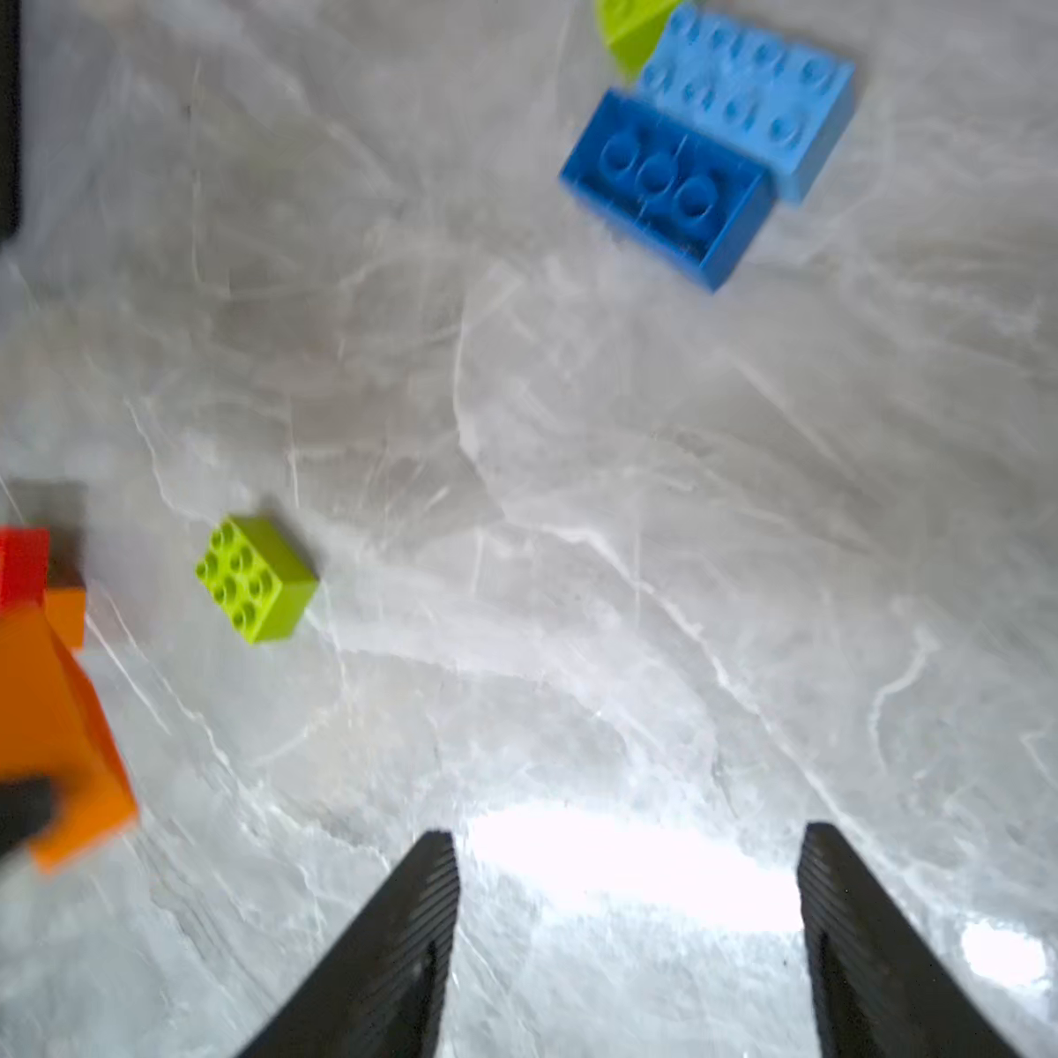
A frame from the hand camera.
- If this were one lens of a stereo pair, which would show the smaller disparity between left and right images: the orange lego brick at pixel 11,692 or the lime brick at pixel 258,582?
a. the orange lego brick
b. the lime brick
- b
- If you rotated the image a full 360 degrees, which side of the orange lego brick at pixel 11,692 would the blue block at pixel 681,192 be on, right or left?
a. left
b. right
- b
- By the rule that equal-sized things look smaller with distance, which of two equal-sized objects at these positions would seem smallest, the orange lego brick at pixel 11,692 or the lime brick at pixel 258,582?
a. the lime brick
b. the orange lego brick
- a
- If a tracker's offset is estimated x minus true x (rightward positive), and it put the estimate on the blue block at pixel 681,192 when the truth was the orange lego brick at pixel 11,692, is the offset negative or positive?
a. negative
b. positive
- b
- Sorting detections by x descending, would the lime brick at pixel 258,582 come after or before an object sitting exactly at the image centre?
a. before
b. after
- b
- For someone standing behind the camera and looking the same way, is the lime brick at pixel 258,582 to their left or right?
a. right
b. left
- b
